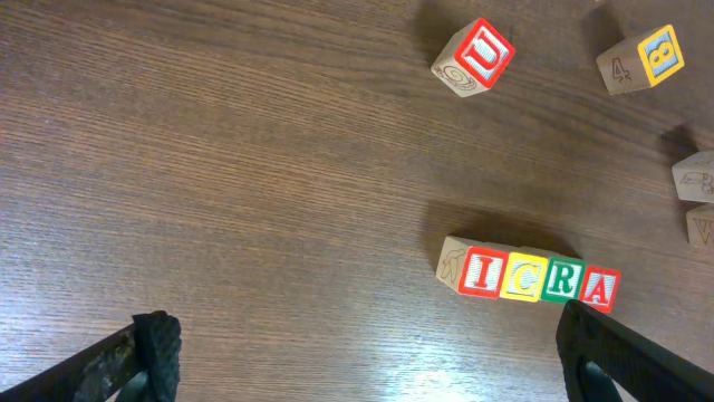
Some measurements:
I need to move sideways to line up with the cube located at (x=693, y=172), and the move is 0.255 meters to the right.
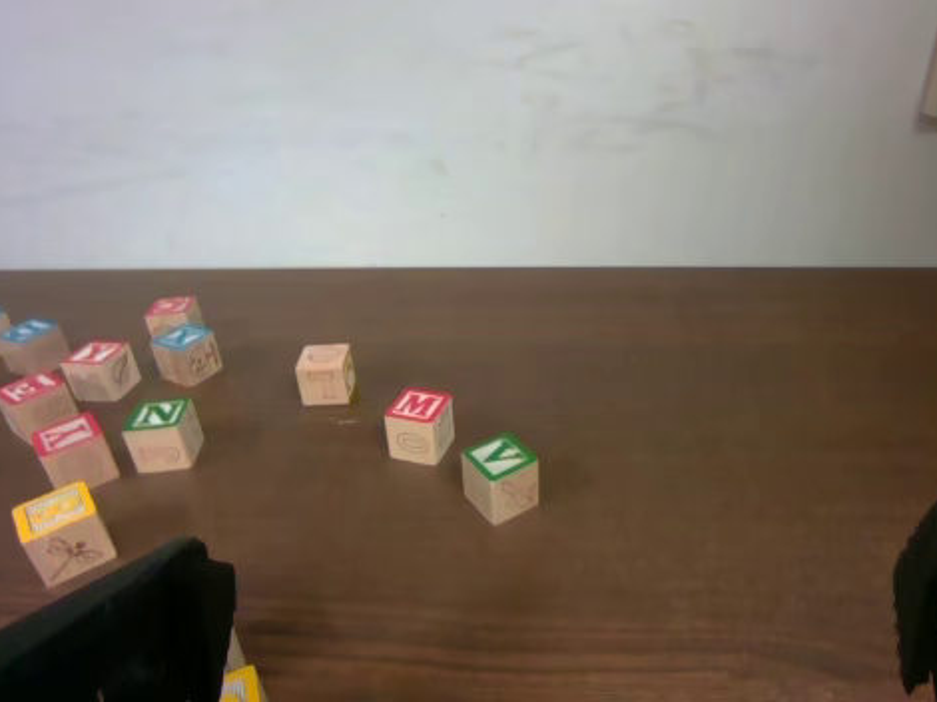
I need to move sideways to line up with the block located at (x=64, y=539), and the move is 0.220 meters to the left.
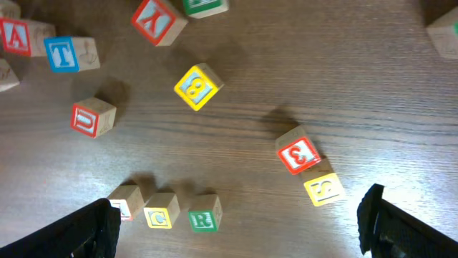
I need to move sideways to line up with the cube located at (x=201, y=83), and the move is 0.023 meters to the left.
